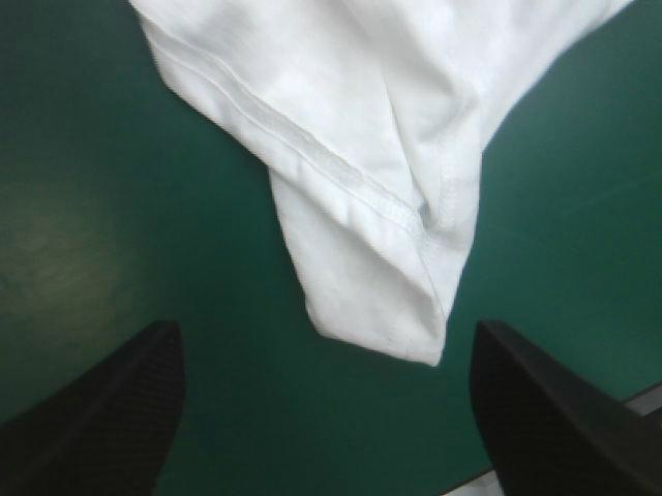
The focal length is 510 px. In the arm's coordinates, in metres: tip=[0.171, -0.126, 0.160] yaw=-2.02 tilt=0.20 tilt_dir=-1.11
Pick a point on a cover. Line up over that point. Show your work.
Cover: at (341, 233)
Going straight down, the gripper lands at: (306, 268)
Gap right in the picture ≈ 0.013 m
Gap up in the picture ≈ 0.013 m
Picture right, in the arm's axes = (cos(yaw), sin(yaw)) = (cos(-2.02), sin(-2.02)) = (-0.434, -0.901)
Picture up, in the arm's axes = (-sin(yaw), cos(yaw)) = (0.901, -0.434)
Move = gap right * picture right + gap up * picture up = 0.013 * (-0.434, -0.901) + 0.013 * (0.901, -0.434) = (0.006, -0.017) m
New position = tip + move = (0.171, -0.126) + (0.006, -0.017) = (0.177, -0.143) m
Distance to move = sqrt(0.006^2 + (-0.017)^2) = 0.018 m
Lined up before moving (within 0.02 m)? 0.018 < 0.02, so yes
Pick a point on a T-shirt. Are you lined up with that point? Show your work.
T-shirt: at (362, 155)
Going straight down, the gripper lands at: (306, 268)
Gap right in the picture ≈ 0.021 m
Gap up in the picture ≈ 0.041 m
Picture right, in the arm's axes = (cos(yaw), sin(yaw)) = (cos(-2.02), sin(-2.02)) = (-0.434, -0.901)
Picture up, in the arm's axes = (-sin(yaw), cos(yaw)) = (0.901, -0.434)
Move = gap right * picture right + gap up * picture up = 0.021 * (-0.434, -0.901) + 0.041 * (0.901, -0.434) = (0.028, -0.037) m
New position = tip + move = (0.171, -0.126) + (0.028, -0.037) = (0.199, -0.163) m
Distance to move = sqrt(0.028^2 + (-0.037)^2) = 0.046 m
Lined up (within 0.02 m)? 0.046 >= 0.02, so no
